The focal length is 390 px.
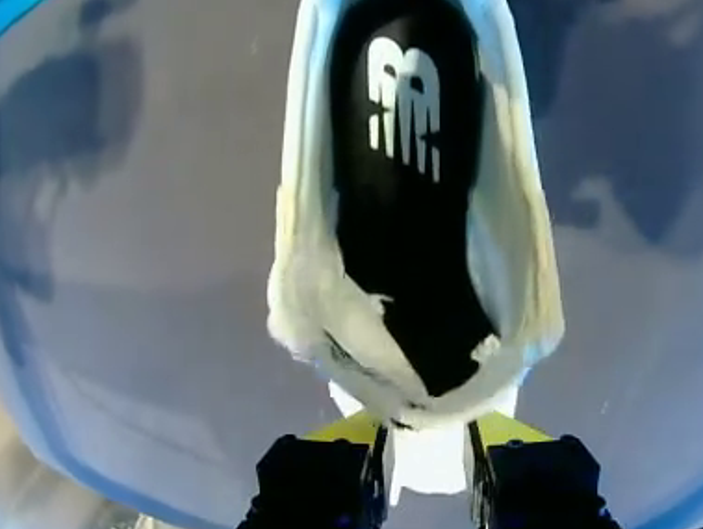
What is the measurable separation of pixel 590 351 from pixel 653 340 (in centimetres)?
4.9

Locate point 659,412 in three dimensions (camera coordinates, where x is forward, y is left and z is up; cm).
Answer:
(22.2, -23.7, -12.3)

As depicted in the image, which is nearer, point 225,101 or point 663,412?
point 225,101

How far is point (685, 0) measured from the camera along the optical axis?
0.12 m

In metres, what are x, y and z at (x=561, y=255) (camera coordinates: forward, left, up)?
(0.194, -0.115, 0.005)

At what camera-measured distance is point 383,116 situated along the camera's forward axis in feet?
0.49

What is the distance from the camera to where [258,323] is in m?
0.25

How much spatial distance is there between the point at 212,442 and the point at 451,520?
0.23 meters

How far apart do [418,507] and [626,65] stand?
1.231 feet

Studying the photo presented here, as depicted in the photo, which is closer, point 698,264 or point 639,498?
point 698,264

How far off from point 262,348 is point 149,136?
0.16 meters

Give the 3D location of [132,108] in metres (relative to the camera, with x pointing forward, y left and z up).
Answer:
(0.212, 0.148, 0.098)

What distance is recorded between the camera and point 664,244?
0.579 ft

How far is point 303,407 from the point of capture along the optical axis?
10.80 inches

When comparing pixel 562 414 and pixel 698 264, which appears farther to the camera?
pixel 562 414

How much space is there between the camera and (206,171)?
0.22 m

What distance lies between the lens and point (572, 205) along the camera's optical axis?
0.598 ft

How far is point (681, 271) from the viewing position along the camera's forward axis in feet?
0.59

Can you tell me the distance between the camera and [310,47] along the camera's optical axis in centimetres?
10.8

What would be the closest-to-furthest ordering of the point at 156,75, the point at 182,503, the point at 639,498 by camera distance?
the point at 156,75
the point at 639,498
the point at 182,503

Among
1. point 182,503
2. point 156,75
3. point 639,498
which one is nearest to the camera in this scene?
point 156,75

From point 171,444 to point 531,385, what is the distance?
0.34 metres

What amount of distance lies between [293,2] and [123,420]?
0.41 m
